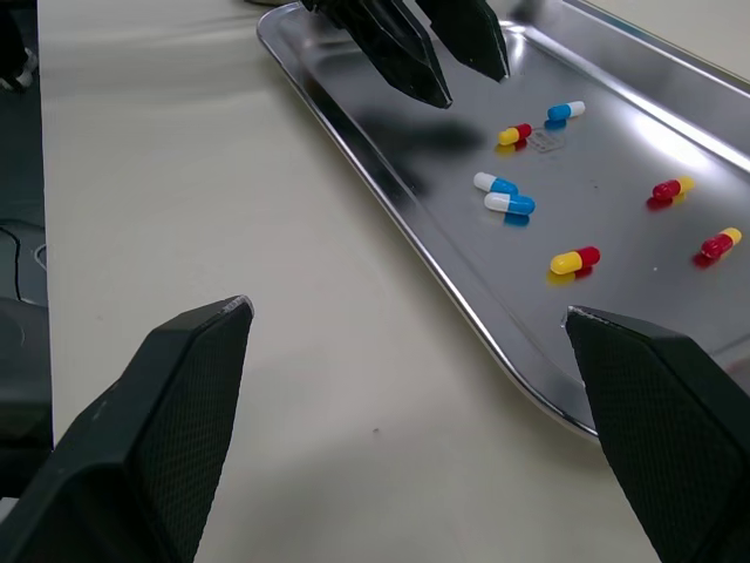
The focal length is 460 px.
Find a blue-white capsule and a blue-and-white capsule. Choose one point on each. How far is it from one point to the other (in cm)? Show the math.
Blue-white capsule: at (498, 202), depth ≈ 19.5 cm
Blue-and-white capsule: at (488, 182), depth ≈ 20.3 cm
Gap across the image ≈ 1.1 cm
Depth gap = 20.3 - 19.5 = 0.8 cm
Distance = √(gap across the image² + depth gap²) = √(1.1² + 0.8²) = 1.4 cm
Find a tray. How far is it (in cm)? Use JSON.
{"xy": [665, 116], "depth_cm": 25.9}
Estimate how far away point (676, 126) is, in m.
0.254
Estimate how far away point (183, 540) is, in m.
0.065
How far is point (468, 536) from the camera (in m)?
0.117
